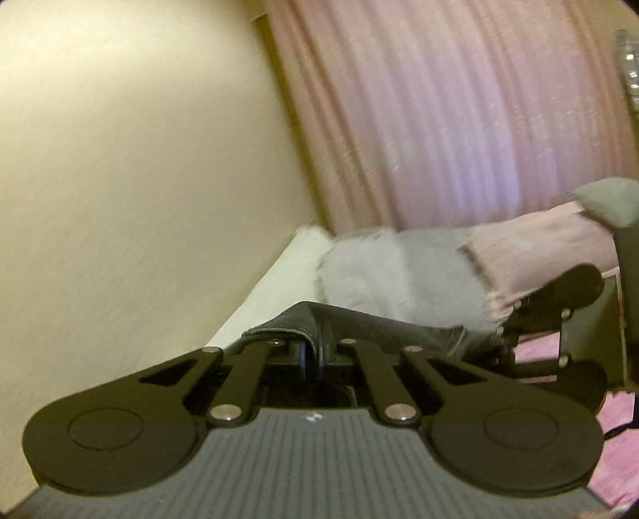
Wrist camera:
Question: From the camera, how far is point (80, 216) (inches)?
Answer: 18.1 in

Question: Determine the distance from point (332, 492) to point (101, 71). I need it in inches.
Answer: 33.6 in

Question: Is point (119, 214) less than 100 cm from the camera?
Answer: yes

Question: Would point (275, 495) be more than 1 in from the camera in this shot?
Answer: yes

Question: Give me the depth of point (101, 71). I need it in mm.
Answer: 452 mm

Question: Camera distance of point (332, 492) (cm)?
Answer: 4.0 cm

